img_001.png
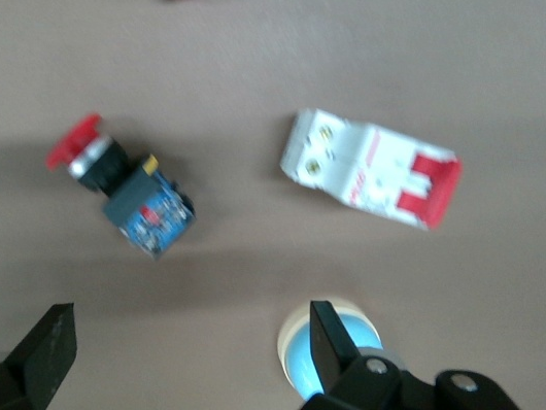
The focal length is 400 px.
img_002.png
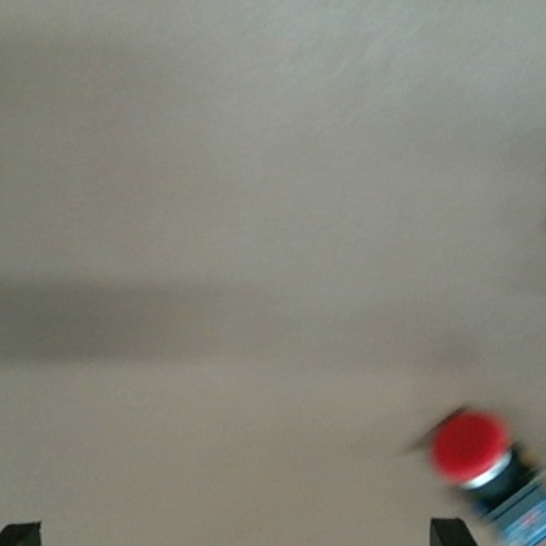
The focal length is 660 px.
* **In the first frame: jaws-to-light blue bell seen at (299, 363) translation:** Right: 57 millimeters, down: 61 millimeters, forward: 56 millimeters.
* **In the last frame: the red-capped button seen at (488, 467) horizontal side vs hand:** Right.
